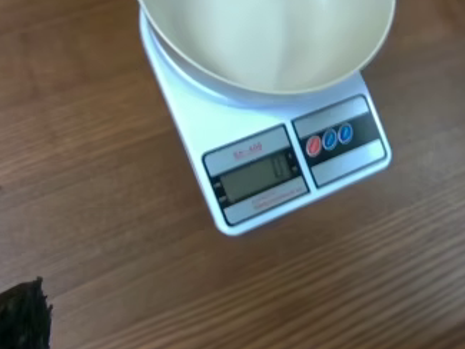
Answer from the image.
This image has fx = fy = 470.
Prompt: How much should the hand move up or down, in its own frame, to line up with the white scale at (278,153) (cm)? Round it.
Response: Down: 8 cm.

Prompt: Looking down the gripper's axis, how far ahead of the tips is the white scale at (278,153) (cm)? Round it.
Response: 24 cm.

